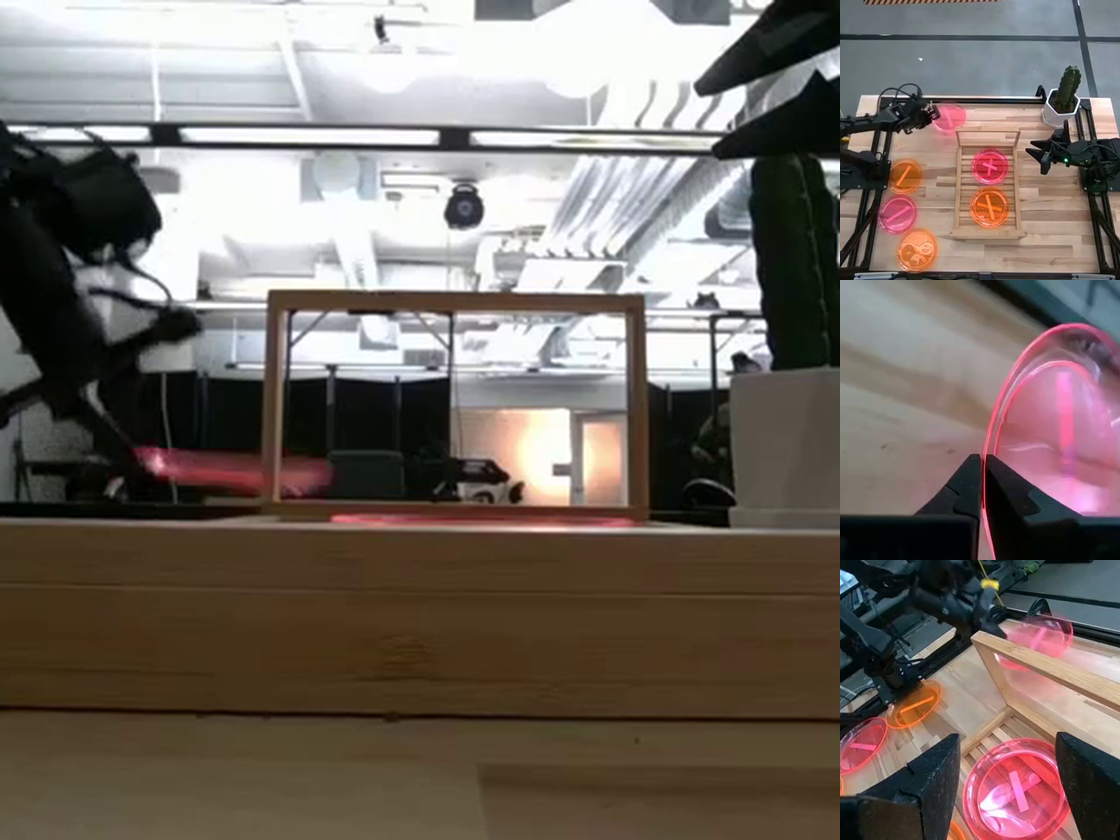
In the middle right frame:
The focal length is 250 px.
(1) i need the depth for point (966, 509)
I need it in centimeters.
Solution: approx. 6.0 centimeters
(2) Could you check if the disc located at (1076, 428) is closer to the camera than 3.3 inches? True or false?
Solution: false
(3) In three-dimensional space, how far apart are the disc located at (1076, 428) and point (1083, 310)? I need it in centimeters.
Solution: approx. 10.6 centimeters
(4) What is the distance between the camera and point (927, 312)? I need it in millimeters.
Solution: approx. 156 millimeters
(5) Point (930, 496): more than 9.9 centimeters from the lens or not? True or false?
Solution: true
